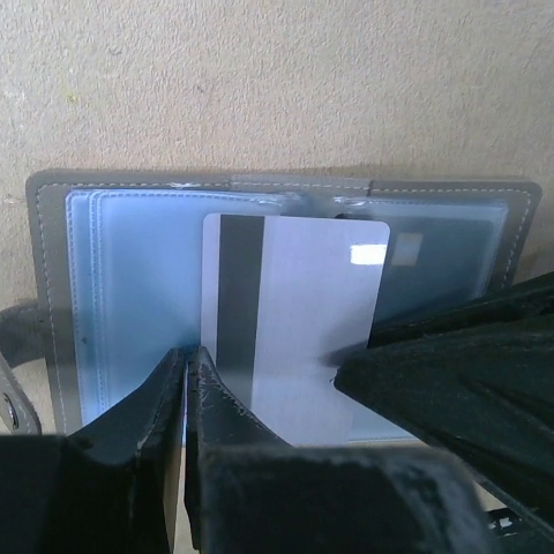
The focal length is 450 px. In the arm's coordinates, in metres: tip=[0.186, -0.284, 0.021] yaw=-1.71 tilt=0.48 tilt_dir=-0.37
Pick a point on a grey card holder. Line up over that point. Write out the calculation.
Grey card holder: pixel (127, 266)
Spot straight below the gripper: (185, 342)
Offset right in the picture ≈ -0.018 m
Offset up in the picture ≈ 0.032 m
Picture right, in the arm's axes = (cos(yaw), sin(yaw)) = (cos(-1.71), sin(-1.71)) = (-0.139, -0.990)
Picture up, in the arm's axes = (-sin(yaw), cos(yaw)) = (0.990, -0.139)
Move = offset right · picture right + offset up · picture up = -0.018 · (-0.139, -0.990) + 0.032 · (0.990, -0.139) = (0.034, 0.013) m
New position = tip + move = (0.186, -0.284) + (0.034, 0.013) = (0.220, -0.271) m
Length of the move = √(0.034² + 0.013²) = 0.036 m
Already lined up (within 0.02 m)? 0.036 ≥ 0.02, so no
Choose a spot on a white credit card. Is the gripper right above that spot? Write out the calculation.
White credit card: pixel (311, 313)
Spot straight below the gripper: (185, 342)
Offset right in the picture ≈ 0.039 m
Offset up in the picture ≈ 0.017 m
Picture right, in the arm's axes = (cos(yaw), sin(yaw)) = (cos(-1.71), sin(-1.71)) = (-0.139, -0.990)
Picture up, in the arm's axes = (-sin(yaw), cos(yaw)) = (0.990, -0.139)
Move = offset right · picture right + offset up · picture up = 0.039 · (-0.139, -0.990) + 0.017 · (0.990, -0.139) = (0.011, -0.041) m
New position = tip + move = (0.186, -0.284) + (0.011, -0.041) = (0.197, -0.325) m
Length of the move = √(0.011² + (-0.041)²) = 0.042 m
Lined up (within 0.02 m)? 0.042 ≥ 0.02, so no
